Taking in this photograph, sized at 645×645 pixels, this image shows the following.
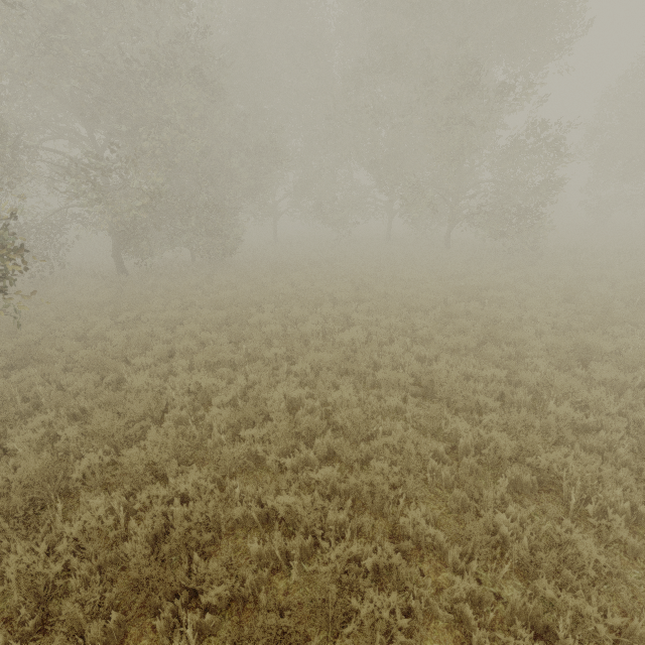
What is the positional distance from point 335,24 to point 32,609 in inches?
998

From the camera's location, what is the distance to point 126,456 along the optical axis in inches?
202

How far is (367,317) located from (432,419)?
4867 millimetres

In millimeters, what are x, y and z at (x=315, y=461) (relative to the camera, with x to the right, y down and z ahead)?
(-101, 2145, 4992)

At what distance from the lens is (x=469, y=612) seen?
3143mm

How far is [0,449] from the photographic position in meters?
5.63

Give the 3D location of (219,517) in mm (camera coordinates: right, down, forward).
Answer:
(-1344, 2537, 4195)

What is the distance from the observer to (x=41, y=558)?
3650 millimetres

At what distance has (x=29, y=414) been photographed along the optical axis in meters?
6.91

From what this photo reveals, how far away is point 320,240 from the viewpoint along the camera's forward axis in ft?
88.7

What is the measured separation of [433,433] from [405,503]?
1.59 m

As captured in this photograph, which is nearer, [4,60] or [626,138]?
[4,60]

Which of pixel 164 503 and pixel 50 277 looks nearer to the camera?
pixel 164 503

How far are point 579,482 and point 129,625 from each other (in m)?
5.33

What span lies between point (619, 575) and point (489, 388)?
3244 mm

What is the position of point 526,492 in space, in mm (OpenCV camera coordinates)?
(2855, 2376, 4512)

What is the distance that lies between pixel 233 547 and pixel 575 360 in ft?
26.9

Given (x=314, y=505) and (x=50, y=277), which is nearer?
(x=314, y=505)

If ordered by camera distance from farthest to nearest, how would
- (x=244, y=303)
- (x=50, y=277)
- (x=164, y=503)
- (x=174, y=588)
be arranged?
(x=50, y=277) → (x=244, y=303) → (x=164, y=503) → (x=174, y=588)

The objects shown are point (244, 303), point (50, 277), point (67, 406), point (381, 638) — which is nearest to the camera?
point (381, 638)

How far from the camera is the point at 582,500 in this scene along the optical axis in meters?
4.27

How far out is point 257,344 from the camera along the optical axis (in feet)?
29.4

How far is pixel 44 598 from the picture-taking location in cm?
358
